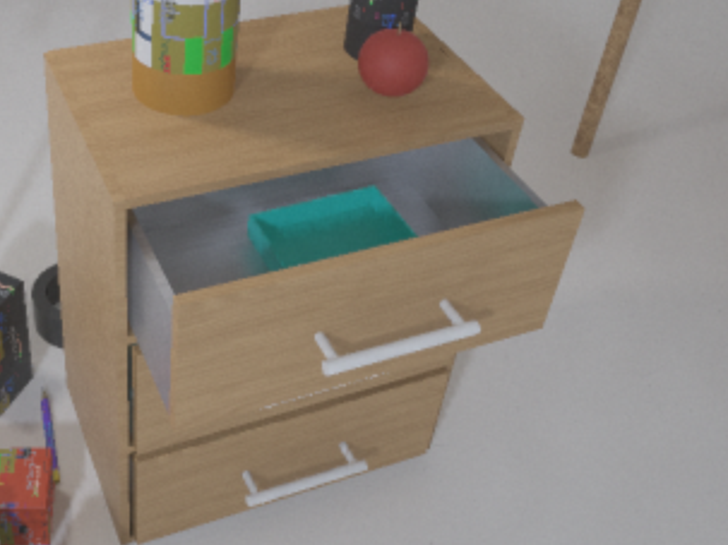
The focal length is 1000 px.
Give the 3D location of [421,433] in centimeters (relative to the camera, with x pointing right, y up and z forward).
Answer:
(5.8, -17.1, 111.4)

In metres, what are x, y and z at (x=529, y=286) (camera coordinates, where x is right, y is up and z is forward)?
(0.131, -0.010, 0.840)

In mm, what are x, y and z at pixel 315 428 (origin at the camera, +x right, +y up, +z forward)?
(-50, -154, 1013)

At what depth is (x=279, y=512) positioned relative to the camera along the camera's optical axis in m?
1.076

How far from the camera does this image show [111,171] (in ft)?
2.408

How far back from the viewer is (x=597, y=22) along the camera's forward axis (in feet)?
6.484

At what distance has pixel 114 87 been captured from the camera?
81.7 centimetres

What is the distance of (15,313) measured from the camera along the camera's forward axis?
1047mm

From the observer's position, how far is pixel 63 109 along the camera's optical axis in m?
0.809

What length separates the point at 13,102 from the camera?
1536 millimetres

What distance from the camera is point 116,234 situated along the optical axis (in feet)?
2.400

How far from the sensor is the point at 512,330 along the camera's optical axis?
2.863 ft
